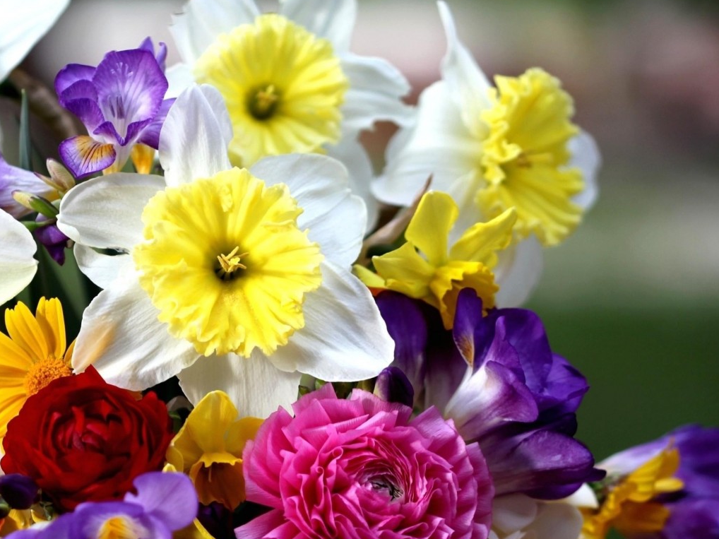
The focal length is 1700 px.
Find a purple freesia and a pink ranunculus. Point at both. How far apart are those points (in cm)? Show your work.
Purple freesia: pixel (494, 390), depth ≈ 42.8 cm
Pink ranunculus: pixel (363, 511), depth ≈ 41.3 cm
Difference across the image ≈ 4.5 cm
Depth difference = 42.8 − 41.3 = 1.5 cm
Total distance = √(difference across the image² + depth difference²) = √(4.5² + 1.5²) = 4.7 cm
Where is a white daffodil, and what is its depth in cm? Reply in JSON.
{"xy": [223, 270], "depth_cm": 43.0}
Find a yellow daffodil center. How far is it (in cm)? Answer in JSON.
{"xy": [227, 263], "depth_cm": 42.9}
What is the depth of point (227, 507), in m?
0.429
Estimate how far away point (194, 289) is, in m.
0.421
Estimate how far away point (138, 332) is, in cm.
42.4
